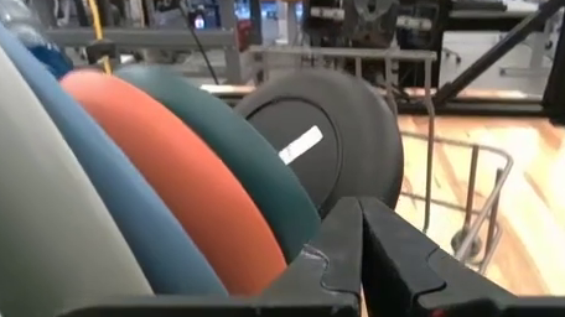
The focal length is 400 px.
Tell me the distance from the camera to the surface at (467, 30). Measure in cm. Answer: 120.9cm
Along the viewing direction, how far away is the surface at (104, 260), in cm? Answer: 8.5cm
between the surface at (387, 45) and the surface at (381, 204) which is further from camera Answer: The surface at (387, 45)
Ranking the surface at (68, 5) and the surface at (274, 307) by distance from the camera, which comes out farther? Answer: The surface at (68, 5)
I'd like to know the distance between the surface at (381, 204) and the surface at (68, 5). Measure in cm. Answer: 342.5cm
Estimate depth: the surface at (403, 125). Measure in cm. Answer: 71.6cm
